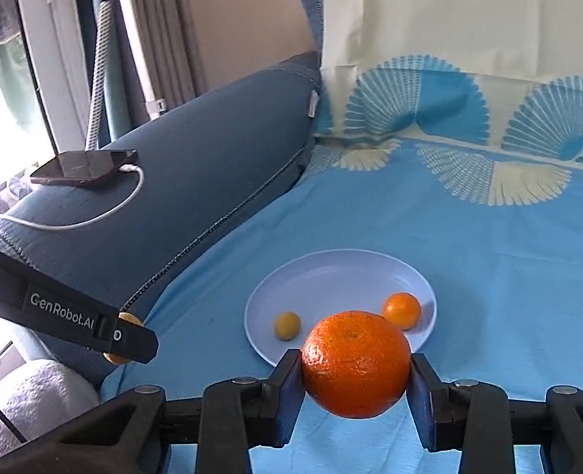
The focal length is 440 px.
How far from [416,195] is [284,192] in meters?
0.231

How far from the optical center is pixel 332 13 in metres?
0.769

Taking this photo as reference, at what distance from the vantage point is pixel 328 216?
2.124ft

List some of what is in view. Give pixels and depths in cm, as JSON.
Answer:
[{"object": "plate", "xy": [266, 311], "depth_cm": 48.3}, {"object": "large orange", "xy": [356, 365], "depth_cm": 11.6}]

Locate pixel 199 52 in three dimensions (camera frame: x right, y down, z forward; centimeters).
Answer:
(-27.5, -52.3, 118.5)

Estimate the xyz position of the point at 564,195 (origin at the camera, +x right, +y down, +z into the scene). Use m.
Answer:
(0.413, -0.068, 0.589)

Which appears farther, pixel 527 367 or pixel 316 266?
pixel 316 266

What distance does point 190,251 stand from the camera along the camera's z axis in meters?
0.584

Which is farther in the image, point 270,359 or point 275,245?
point 275,245

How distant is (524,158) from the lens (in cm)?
67.4

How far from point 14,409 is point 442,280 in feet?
1.568

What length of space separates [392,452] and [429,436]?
0.277 m

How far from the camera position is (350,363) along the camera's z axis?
11.6 centimetres

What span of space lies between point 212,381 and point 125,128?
80.0 centimetres

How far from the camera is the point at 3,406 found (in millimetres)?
334

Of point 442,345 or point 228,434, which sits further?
point 442,345

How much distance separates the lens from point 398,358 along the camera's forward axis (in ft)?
0.388

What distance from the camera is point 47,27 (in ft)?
3.321
